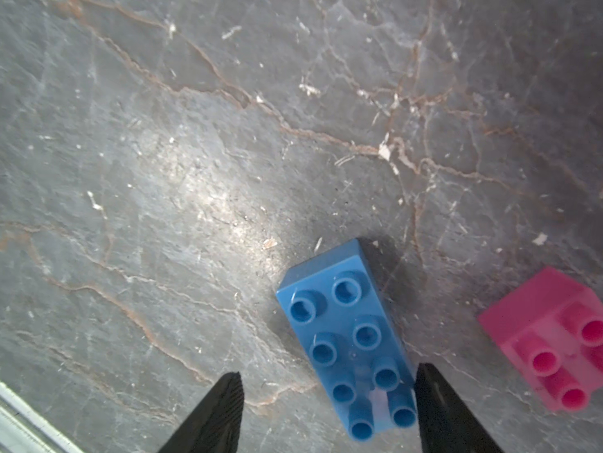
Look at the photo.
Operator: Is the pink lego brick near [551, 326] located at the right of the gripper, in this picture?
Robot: Yes.
